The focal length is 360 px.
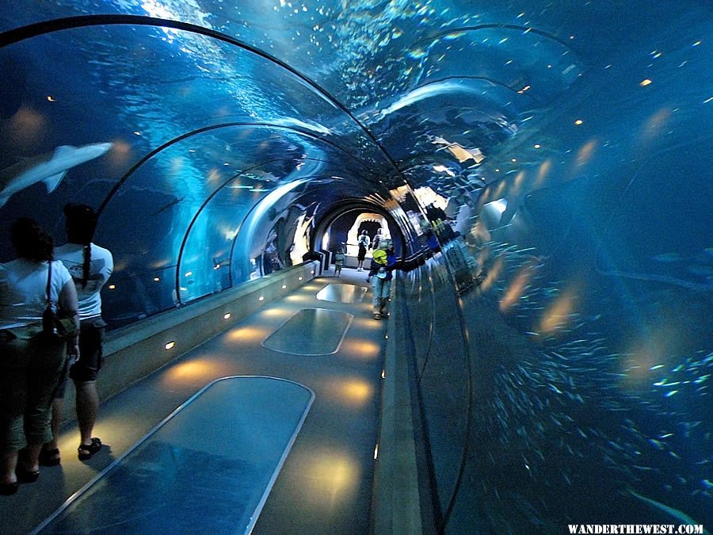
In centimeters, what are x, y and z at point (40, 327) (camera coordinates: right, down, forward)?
(-231, 44, 267)

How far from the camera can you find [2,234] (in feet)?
13.3

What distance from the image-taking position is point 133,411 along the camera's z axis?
4.38 metres

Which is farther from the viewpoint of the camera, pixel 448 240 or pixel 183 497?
pixel 448 240

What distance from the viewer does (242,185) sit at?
342 inches

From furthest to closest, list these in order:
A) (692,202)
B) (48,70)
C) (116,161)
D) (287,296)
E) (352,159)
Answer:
(287,296) → (352,159) → (116,161) → (48,70) → (692,202)

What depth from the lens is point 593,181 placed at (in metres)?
1.55

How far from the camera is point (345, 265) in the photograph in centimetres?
2409

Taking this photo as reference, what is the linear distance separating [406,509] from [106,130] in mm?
5111

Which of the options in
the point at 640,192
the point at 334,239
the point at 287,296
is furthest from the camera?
the point at 334,239

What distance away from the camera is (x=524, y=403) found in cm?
170

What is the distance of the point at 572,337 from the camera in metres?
1.43

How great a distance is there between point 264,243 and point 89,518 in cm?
1020

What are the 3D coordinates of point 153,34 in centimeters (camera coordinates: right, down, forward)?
(-175, -200, 313)

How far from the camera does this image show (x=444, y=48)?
2387mm

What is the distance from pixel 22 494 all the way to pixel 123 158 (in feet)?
13.3

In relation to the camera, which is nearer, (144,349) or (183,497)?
(183,497)

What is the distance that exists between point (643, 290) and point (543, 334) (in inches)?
22.8

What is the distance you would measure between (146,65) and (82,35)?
61 centimetres

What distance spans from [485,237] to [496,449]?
191 centimetres

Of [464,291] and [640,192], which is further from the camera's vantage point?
[464,291]

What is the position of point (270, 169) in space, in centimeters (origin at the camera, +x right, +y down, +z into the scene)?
(-201, -229, 851)

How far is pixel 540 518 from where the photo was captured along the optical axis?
48.7 inches
